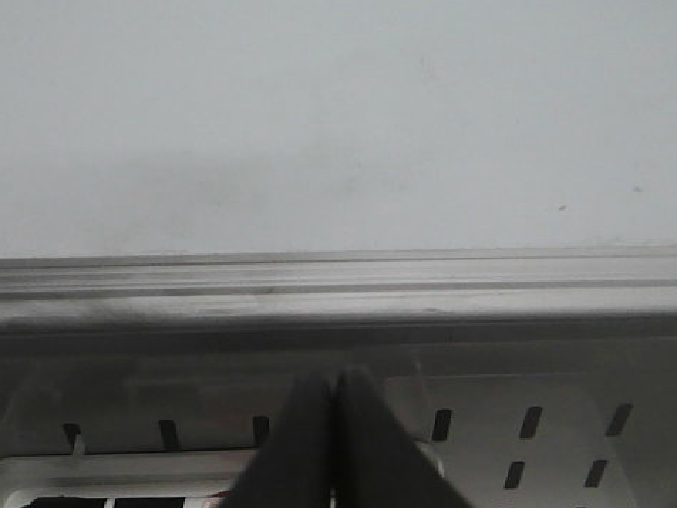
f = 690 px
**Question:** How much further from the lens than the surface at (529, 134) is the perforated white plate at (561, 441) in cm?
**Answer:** approx. 11.5 centimeters

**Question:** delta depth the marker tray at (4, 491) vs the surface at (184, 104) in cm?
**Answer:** approx. 10.7 centimeters

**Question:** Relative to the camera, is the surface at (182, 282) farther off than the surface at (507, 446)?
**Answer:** no

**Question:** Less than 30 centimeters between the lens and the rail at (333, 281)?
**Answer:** yes

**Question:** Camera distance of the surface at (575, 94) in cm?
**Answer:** approx. 20.5 centimeters

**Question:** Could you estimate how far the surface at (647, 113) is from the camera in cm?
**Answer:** approx. 20.6 centimeters

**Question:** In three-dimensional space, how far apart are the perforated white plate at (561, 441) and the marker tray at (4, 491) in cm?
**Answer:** approx. 24.7 centimeters

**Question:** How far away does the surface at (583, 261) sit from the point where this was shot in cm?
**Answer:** approx. 20.1 centimeters

